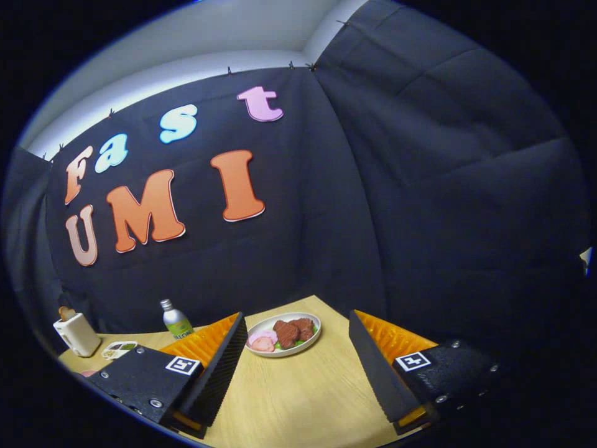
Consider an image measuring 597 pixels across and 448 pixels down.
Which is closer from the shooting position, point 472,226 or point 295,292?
point 472,226

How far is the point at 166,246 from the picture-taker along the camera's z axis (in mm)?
654

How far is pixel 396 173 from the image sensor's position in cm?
57.7

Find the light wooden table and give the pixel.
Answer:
[291, 405]

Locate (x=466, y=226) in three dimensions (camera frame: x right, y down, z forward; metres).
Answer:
(0.433, 0.000, 0.393)

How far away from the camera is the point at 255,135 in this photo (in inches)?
30.06

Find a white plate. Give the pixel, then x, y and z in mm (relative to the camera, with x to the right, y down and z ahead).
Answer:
[276,353], at (-45, 304, 336)

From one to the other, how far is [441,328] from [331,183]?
727 mm

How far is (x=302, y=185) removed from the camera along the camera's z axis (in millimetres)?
805

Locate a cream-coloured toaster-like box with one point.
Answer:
(76, 333)

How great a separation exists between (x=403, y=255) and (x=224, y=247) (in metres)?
0.628

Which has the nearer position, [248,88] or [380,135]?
[380,135]

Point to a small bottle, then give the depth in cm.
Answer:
(176, 320), 35.5 cm

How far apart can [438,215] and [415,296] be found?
1.045ft

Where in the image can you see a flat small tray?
(118, 350)

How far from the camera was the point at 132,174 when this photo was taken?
0.623 meters

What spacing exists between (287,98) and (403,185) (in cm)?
72.8

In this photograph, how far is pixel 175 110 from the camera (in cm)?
67.8

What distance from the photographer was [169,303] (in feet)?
1.243

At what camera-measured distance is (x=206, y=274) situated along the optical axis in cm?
68.6

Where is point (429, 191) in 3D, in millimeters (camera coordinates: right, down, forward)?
(368, -110, 484)

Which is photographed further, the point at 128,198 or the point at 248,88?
the point at 248,88
